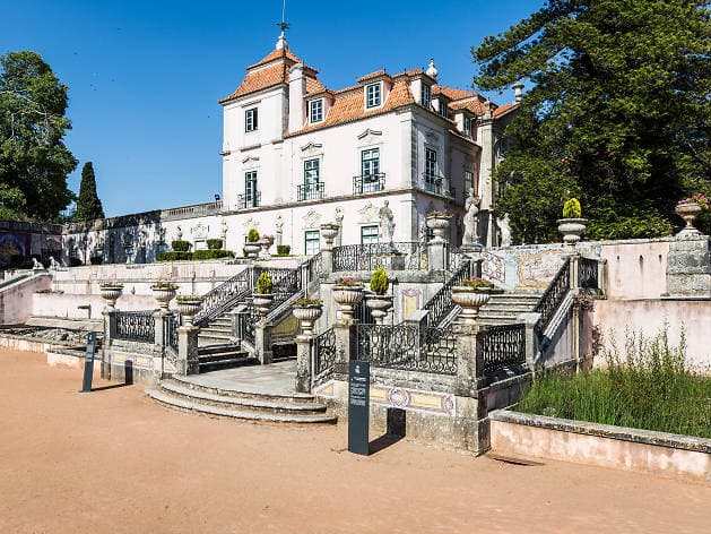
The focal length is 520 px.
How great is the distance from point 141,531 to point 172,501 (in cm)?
78

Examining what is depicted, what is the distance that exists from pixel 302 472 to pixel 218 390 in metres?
4.13

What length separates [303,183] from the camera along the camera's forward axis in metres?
29.6

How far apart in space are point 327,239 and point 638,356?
9856 millimetres

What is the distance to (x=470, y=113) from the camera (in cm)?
3162

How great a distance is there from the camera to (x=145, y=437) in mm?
9184

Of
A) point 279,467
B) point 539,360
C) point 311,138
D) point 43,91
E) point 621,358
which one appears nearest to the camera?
point 279,467

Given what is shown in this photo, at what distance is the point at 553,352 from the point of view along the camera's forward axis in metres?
10.9

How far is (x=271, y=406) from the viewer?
10150mm

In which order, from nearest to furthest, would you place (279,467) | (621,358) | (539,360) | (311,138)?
1. (279,467)
2. (539,360)
3. (621,358)
4. (311,138)

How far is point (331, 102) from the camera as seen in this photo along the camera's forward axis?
97.3 ft

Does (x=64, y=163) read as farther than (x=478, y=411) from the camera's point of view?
Yes

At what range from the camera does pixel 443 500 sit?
6546 millimetres

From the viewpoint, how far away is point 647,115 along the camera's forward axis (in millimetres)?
18364

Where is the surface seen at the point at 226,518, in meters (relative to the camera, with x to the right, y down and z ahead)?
(-1.49, 2.91, 6.01)

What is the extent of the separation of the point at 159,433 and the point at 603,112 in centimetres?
1831

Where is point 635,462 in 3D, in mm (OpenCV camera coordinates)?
(4013, 2791, 7418)

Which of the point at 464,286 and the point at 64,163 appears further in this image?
the point at 64,163

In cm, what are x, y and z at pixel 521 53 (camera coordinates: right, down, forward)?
(757, -971, 2360)

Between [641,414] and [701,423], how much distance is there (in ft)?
2.61

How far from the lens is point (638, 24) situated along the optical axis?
1922cm

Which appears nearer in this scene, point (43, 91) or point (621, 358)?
point (621, 358)

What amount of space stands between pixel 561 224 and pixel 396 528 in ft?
33.9
